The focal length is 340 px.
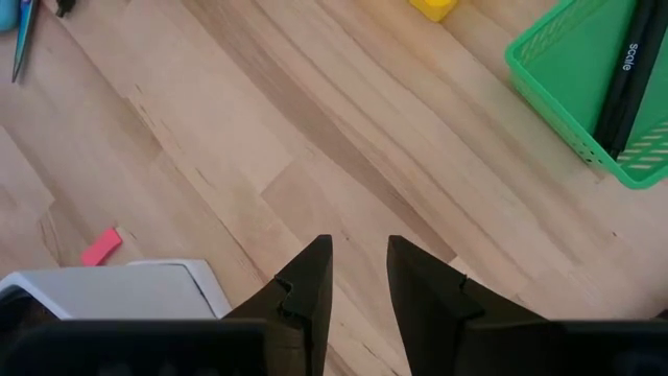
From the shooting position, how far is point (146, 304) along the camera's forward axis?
0.238 m

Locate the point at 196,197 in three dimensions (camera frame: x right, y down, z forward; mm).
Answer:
(-128, 8, 324)

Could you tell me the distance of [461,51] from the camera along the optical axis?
26.7 centimetres

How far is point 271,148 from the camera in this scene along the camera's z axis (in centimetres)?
30.6

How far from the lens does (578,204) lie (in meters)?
0.247

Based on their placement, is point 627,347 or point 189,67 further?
point 189,67

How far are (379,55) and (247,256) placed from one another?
0.211 m

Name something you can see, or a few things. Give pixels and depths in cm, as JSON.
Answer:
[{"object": "green bin", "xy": [569, 72], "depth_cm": 24.6}]

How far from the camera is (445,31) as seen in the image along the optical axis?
270 mm

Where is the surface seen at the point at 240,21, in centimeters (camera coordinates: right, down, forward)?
(-8.4, -15.6, 31.4)

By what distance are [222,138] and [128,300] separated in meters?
0.156

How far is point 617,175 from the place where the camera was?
192 mm

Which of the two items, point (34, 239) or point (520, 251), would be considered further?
point (34, 239)

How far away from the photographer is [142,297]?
24.3cm

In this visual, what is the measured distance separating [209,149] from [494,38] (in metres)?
0.262

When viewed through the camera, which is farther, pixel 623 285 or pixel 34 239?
pixel 34 239

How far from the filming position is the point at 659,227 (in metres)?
0.236

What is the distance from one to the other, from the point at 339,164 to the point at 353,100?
5.5cm
